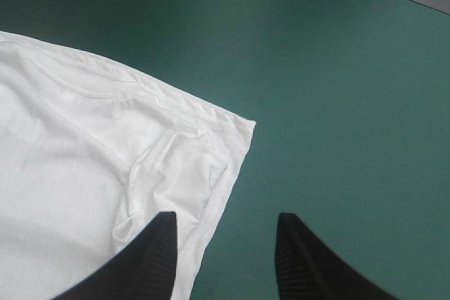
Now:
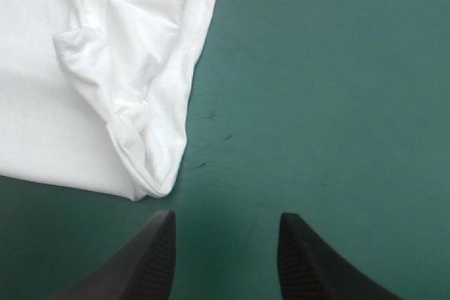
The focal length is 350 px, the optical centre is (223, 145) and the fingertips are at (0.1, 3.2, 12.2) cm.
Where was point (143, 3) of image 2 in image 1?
[177, 201]
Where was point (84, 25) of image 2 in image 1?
[131, 212]
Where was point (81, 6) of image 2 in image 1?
[131, 192]
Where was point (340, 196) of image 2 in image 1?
out of view
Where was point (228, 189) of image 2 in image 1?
out of view
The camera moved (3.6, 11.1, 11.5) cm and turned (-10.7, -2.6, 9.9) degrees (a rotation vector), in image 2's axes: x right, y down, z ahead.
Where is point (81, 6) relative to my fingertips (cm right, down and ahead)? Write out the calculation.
Match in image 1: (131, 192)
Lens distortion: small
Corrected for the turn = (131, 192) rotated by (10.7, 2.6, -9.9) degrees = (152, 140)
Shift in y = 140 - 6 = 134 px
Pixels from centre = 140 - 145 = -5 px
Depth = (focal length * move down - pixels from centre * move ahead) / shift = (350 * 11.1 - (-5) * 11.5) / 134 = (3885 - (-57.5)) / 134 = 3942.5 / 134 = 29.4 cm
Right of the camera = (x - centre x) * depth / focal length = (81 - 223) * 29.4 / 350 = -11.9 cm
Down from the camera = (y - centre y) * depth / focal length = (6 - 145) * 29.4 / 350 = -11.7 cm
From the fingertips = (right, down, depth) - fingertips = (-11.9, -11.7, 29.4) - (0.1, 3.2, 12.2) = (-12.0, -14.9, 17.2) cm
Is that point where the fingertips would close? no
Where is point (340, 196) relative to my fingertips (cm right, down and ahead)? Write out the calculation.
Match in image 1: out of view, so can't triangulate
Estimated depth: about 29.0 cm
Right of the camera = (x - centre x) * depth / focal length = (340 - 223) * 29.0 / 350 = 9.7 cm
Down from the camera = (y - centre y) * depth / focal length = (196 - 145) * 29.0 / 350 = 4.2 cm
From the fingertips = (right, down, depth) - fingertips = (9.7, 4.2, 29.0) - (0.1, 3.2, 12.2) = (9.6, 1.0, 16.8) cm
Is that point where the fingertips would close? no
